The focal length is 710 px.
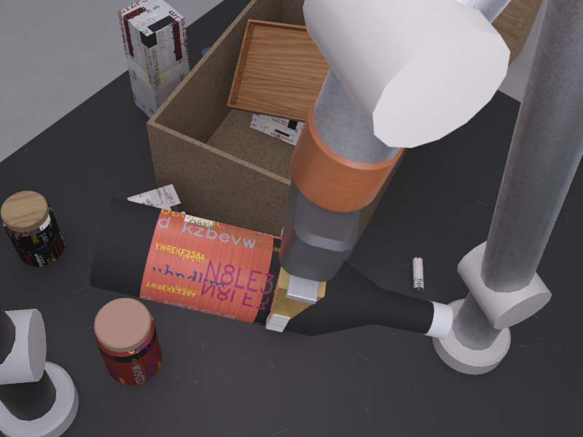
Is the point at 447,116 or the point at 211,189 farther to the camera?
the point at 211,189

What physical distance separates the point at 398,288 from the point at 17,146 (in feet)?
4.793

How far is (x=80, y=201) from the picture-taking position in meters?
1.070

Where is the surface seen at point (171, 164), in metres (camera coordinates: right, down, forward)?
(-0.168, -0.075, 0.990)

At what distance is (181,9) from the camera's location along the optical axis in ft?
8.052

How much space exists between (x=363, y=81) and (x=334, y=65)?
0.032m

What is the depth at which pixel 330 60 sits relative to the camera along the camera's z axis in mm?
369

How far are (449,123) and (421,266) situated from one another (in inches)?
26.35

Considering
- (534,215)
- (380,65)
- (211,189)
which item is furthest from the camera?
(211,189)

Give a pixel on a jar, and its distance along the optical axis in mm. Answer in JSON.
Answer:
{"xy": [32, 228], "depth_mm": 927}

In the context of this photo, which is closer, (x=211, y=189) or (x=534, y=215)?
(x=534, y=215)

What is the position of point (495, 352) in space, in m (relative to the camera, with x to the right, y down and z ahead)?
(0.266, 0.176, 0.924)

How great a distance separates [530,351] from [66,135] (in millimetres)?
780

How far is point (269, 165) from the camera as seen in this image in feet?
3.689

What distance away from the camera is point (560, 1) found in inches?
17.66

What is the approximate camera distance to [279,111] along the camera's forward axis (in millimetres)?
1041

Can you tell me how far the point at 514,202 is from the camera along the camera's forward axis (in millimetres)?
645

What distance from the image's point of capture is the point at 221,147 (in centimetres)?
114.1
